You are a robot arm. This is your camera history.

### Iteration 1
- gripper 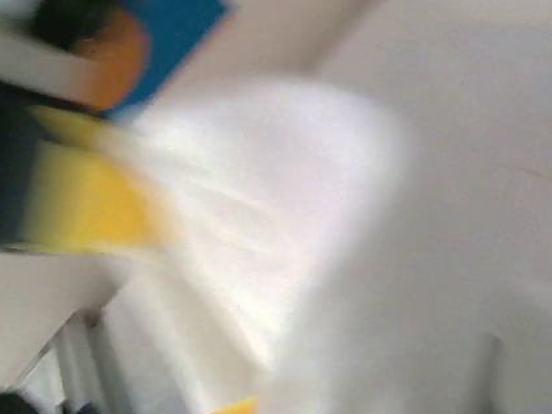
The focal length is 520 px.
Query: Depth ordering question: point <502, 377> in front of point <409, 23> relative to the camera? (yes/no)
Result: Yes
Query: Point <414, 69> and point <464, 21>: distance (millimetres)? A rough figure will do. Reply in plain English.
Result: Roughly 77 millimeters.
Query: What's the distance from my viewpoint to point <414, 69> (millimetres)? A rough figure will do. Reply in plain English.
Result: Roughly 594 millimeters from the viewpoint.

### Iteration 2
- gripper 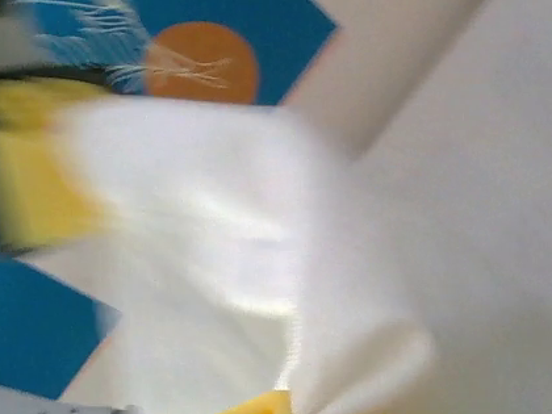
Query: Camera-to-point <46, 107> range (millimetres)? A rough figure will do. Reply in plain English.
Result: The camera is 164 millimeters from point <46, 107>.
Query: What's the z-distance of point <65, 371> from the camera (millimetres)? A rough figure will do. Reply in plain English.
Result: 782 millimeters, roughly.
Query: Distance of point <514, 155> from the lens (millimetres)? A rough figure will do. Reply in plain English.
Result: About 496 millimeters from the camera.
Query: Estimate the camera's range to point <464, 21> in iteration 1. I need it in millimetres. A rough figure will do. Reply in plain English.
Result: Looks like 587 millimeters.
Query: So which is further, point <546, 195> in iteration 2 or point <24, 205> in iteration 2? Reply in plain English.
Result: Point <546, 195> in iteration 2 is farther.
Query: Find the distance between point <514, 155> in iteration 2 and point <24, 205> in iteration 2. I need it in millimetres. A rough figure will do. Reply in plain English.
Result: My estimate is 465 millimeters.
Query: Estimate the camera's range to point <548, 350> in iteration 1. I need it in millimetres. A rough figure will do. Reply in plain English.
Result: I'd say 309 millimeters.
